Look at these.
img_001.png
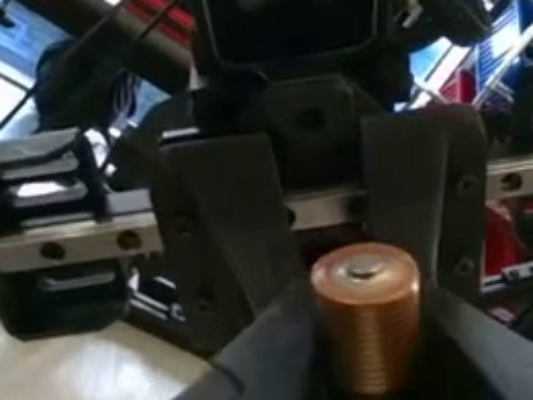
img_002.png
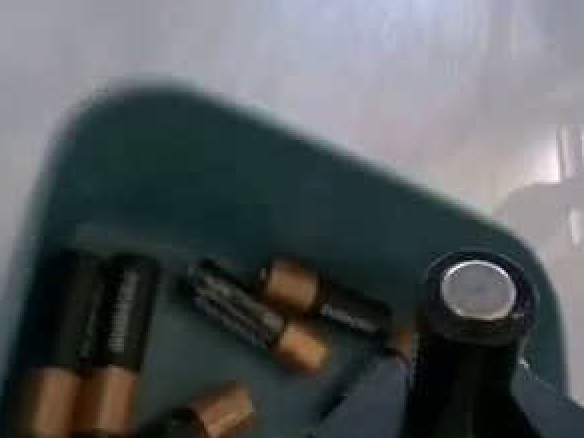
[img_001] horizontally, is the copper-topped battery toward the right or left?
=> Right.
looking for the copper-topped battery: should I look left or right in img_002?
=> Left.
